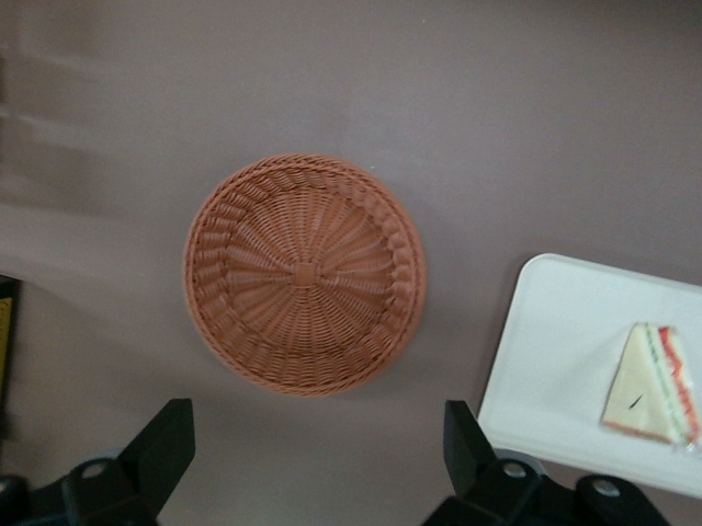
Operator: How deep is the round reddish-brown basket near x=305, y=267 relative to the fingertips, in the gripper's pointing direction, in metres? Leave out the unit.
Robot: 0.388
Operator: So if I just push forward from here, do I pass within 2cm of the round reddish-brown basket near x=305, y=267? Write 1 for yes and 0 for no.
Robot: 0
